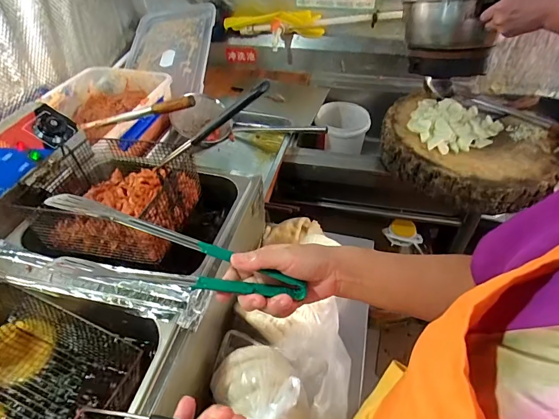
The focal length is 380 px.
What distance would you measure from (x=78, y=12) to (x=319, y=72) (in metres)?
0.835

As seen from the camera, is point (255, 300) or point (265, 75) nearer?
point (255, 300)

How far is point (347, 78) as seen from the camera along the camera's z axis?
4.750ft

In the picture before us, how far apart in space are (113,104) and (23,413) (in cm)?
85.1

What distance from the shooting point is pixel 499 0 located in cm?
77.5

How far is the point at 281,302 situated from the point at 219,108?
853 millimetres

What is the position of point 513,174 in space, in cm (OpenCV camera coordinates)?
(54.7, -8.1, 88.1)

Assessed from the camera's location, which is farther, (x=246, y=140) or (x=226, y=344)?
(x=246, y=140)

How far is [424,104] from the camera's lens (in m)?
1.079

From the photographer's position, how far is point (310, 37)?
4.584ft

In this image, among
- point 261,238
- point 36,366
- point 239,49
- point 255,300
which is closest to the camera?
point 255,300

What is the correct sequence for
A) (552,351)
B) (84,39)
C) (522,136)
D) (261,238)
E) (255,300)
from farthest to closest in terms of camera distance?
(84,39) > (522,136) > (261,238) > (255,300) > (552,351)

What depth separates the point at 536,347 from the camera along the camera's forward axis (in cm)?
21.9

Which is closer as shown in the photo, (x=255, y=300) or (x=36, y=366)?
(x=255, y=300)

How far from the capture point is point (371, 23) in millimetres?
1354

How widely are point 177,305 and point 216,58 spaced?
121.6cm

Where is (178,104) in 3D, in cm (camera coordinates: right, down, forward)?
(-21.2, -22.1, 78.9)

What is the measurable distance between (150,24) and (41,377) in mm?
1266

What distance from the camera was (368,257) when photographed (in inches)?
16.68

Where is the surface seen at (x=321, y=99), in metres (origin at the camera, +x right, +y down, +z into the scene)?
(0.159, -0.412, 1.414)

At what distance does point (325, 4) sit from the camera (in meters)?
1.333

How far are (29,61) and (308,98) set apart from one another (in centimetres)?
87.8

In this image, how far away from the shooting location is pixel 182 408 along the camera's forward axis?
0.349m
